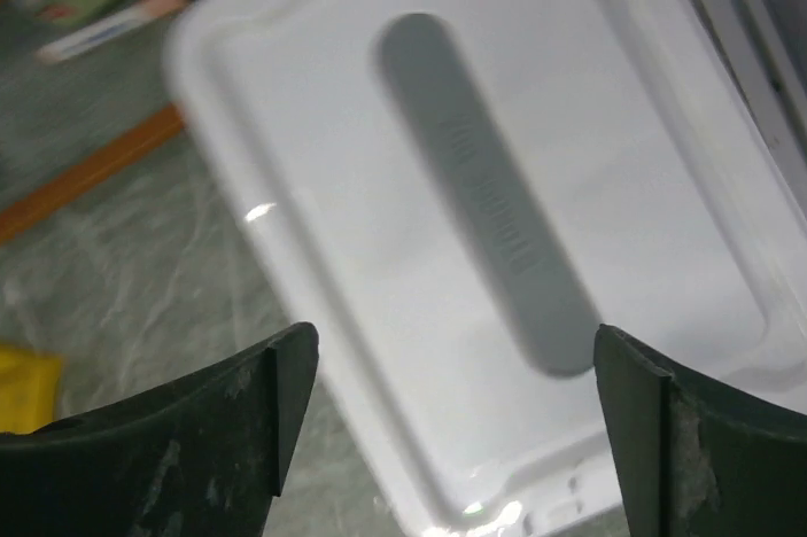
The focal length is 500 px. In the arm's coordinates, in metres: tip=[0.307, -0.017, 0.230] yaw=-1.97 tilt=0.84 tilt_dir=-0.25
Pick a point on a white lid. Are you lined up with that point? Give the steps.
White lid: pixel (551, 203)
Going straight down, the gripper lands at: (485, 310)
Gap right in the picture ≈ 0.028 m
Gap up in the picture ≈ 0.045 m
Picture right, in the arm's axes = (cos(yaw), sin(yaw)) = (cos(-1.97), sin(-1.97)) = (-0.389, -0.921)
Picture up, in the arm's axes = (-sin(yaw), cos(yaw)) = (0.921, -0.389)
Move = gap right × picture right + gap up × picture up = 0.028 × (-0.389, -0.921) + 0.045 × (0.921, -0.389) = (0.031, -0.043) m
Target = tip + move = (0.307, -0.017) + (0.031, -0.043) = (0.338, -0.060) m
Length of the move = √(0.031² + (-0.043)²) = 0.053 m
Lined up (within 0.02 m)? 0.053 ≥ 0.02, so no
